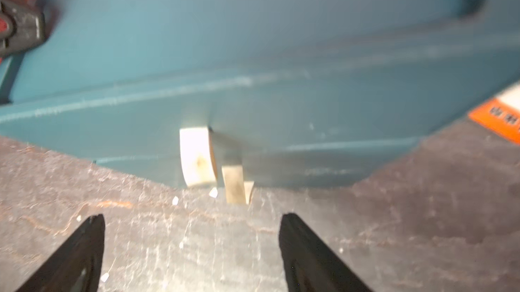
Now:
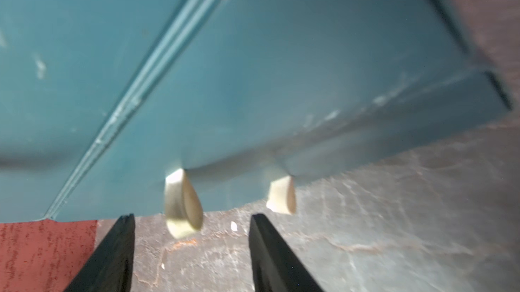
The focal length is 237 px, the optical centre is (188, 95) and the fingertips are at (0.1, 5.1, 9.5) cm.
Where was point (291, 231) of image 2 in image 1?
[223, 212]
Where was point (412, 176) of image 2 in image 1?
[302, 199]
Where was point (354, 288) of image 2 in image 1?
[254, 250]
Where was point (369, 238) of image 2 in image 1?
[271, 225]
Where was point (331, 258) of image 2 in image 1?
[245, 233]
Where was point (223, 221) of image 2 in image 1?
[166, 194]
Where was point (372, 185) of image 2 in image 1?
[282, 198]
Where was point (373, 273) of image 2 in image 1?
[267, 244]
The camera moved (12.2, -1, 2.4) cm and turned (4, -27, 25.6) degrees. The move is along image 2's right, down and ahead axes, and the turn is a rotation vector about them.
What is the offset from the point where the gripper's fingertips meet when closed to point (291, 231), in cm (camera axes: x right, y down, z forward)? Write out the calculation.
Same point in image 1: (223, 212)
Lens distortion: small
Corrected for the turn = (223, 212) rotated by (-4, 27, -25.6) degrees = (432, 205)
Disparity in x = 432 - 291 = 141 px
Pixels from centre = 432 - 188 = 244 px
Depth = (focal length * move right - pixels from centre * move ahead) / disparity = (237 * 12.2 - 244 * 2.4) / 141 = (2891.4 - 585.6) / 141 = 2305.8 / 141 = 16.4 cm
Right of the camera: about 7.1 cm
Down from the camera: about 8.8 cm
Offset = (right, down, depth) - fingertips = (7.1, 8.8, 16.4) - (0.1, 5.1, 9.5) = (7.0, 3.7, 6.9) cm
Would closing now pinch that exact spot? no
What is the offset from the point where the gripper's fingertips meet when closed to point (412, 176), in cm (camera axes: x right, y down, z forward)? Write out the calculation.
Same point in image 1: (302, 199)
Lens distortion: small
Corrected for the turn = (302, 199) rotated by (-4, 27, -25.6) degrees = (579, 153)
Disparity in x = 579 - 412 = 167 px
Pixels from centre = 579 - 188 = 391 px
Depth = (focal length * move right - pixels from centre * move ahead) / disparity = (237 * 12.2 - 391 * 2.4) / 167 = (2891.4 - 938.4) / 167 = 1953 / 167 = 11.7 cm
Right of the camera: about 11.1 cm
Down from the camera: about 3.8 cm
Offset = (right, down, depth) - fingertips = (11.1, 3.8, 11.7) - (0.1, 5.1, 9.5) = (11.0, -1.3, 2.2) cm
Would closing now pinch that exact spot? no
